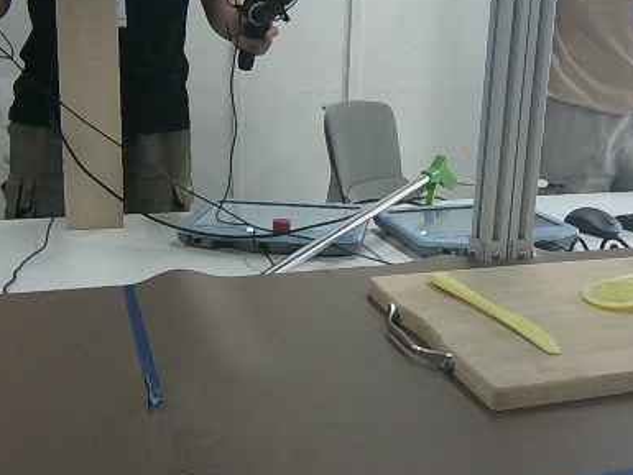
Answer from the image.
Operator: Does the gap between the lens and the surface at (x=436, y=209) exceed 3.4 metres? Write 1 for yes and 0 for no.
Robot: 0
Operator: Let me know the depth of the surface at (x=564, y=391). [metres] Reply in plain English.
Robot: Around 0.523 metres.
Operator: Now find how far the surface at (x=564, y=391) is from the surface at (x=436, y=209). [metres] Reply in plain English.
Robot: Best guess: 0.873 metres.
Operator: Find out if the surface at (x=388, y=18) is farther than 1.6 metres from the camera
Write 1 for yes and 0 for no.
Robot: 1
